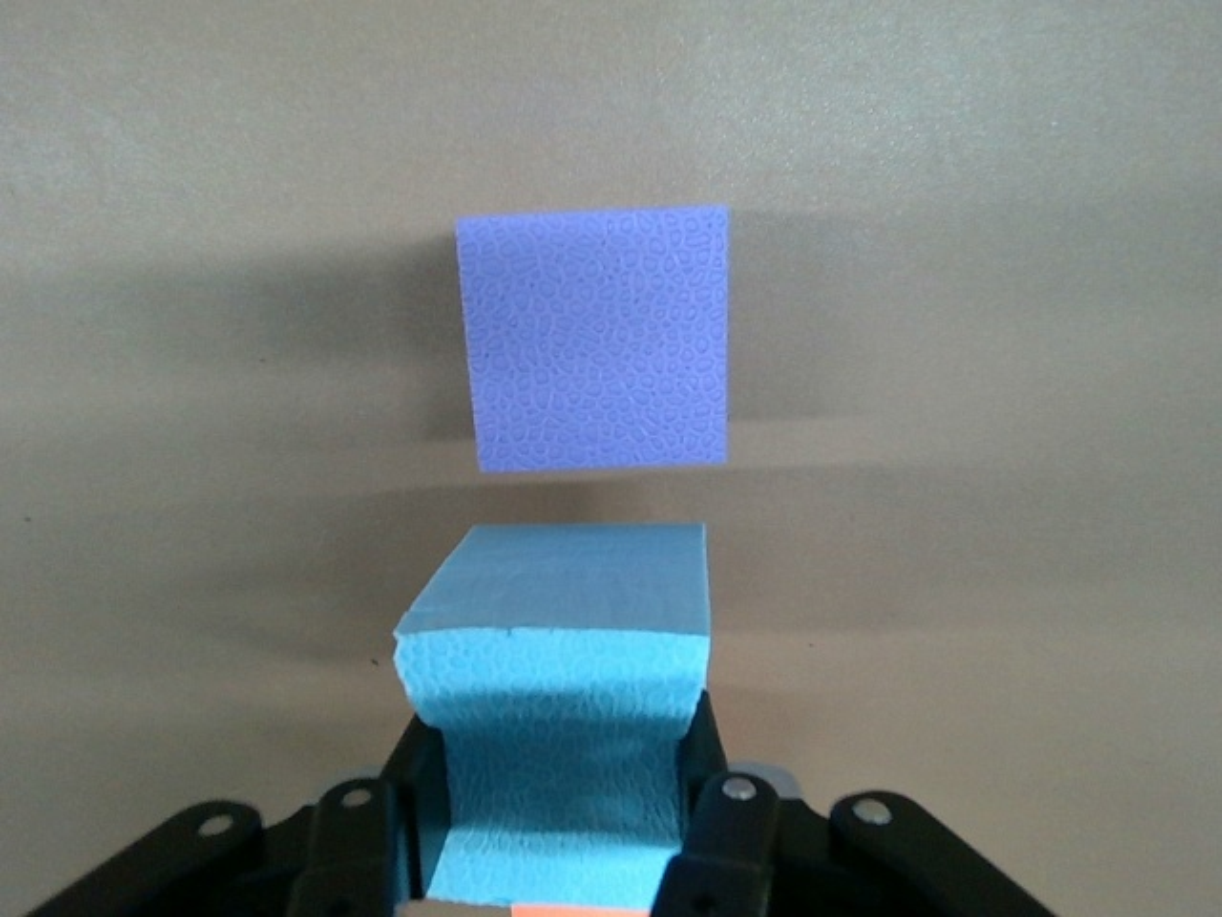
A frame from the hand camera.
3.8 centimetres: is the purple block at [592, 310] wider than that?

Yep

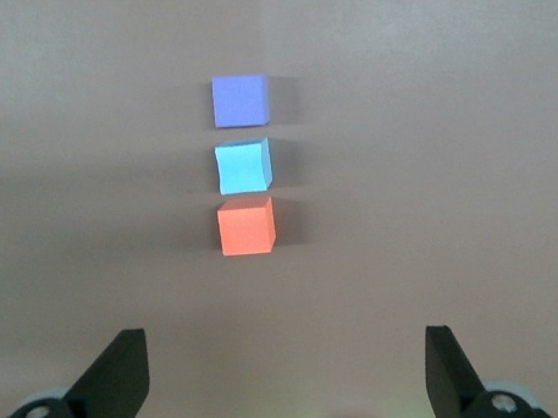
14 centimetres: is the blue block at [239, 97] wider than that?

Nope

